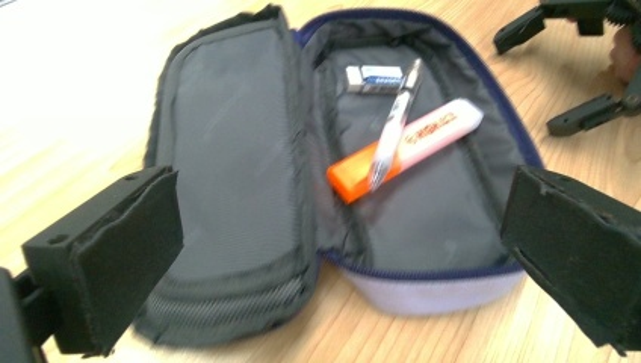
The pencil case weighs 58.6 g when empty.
Checking: how far is the case at <431, 291> from my camera right now in meters?
0.159 m
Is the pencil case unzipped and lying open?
Yes, the pencil case is lying open.
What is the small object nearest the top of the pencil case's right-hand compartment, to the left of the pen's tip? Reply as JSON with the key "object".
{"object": "eraser"}
Do you think the orange-and-white highlighter at <422, 136> or the small eraser at <374, 74> is closer to the camera?
the orange-and-white highlighter
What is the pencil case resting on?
The pencil case is resting on a light wooden surface.
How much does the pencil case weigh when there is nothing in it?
The pencil case weighs 58.6 g when empty.
Camera-wise, the spot at pixel <64, 50> or the slim pen at <393, 129>, which is closer?
the slim pen at <393, 129>
